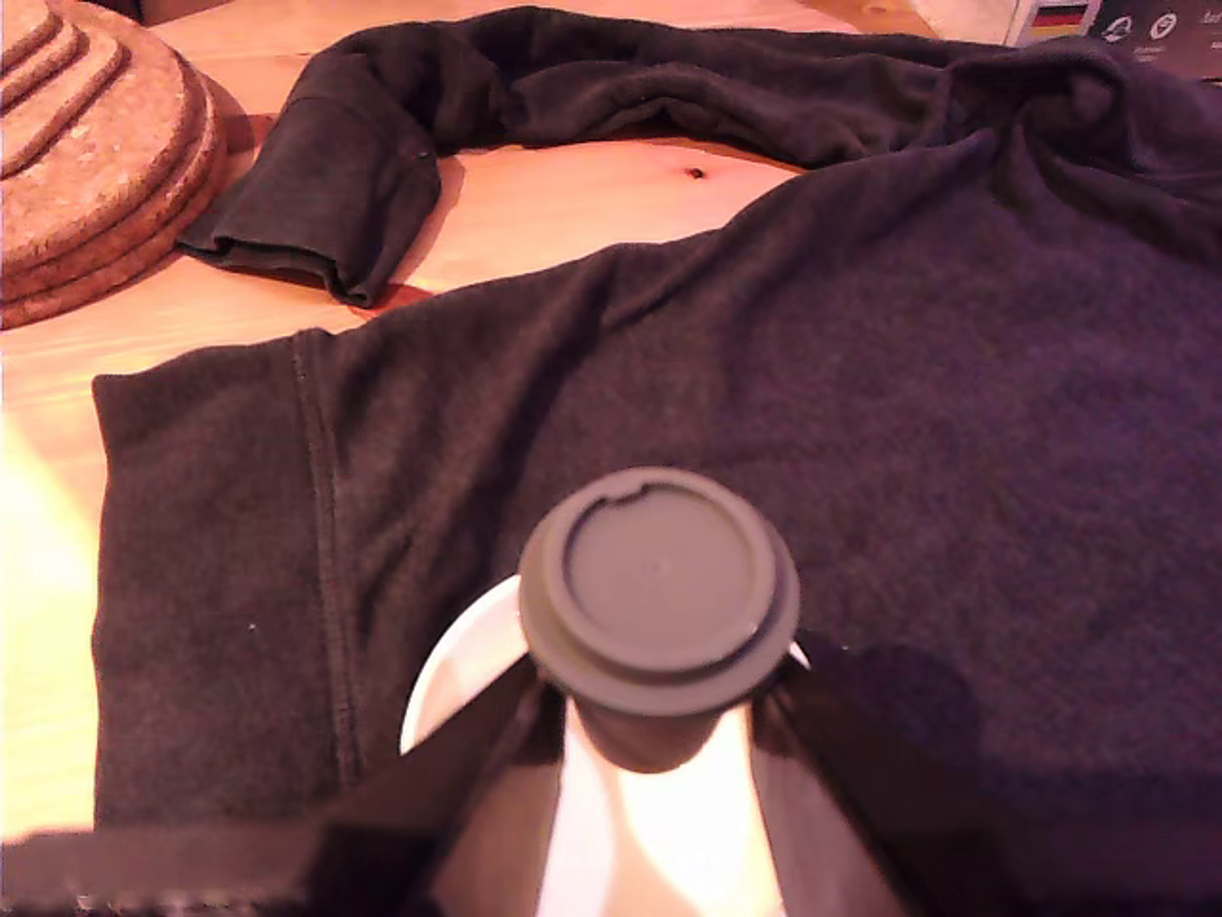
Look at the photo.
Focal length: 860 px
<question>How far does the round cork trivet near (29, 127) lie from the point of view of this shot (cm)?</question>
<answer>Around 33.2 cm</answer>
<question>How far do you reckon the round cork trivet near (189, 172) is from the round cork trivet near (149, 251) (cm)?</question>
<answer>Around 3.7 cm</answer>
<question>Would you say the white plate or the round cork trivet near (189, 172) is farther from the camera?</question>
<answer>The round cork trivet</answer>
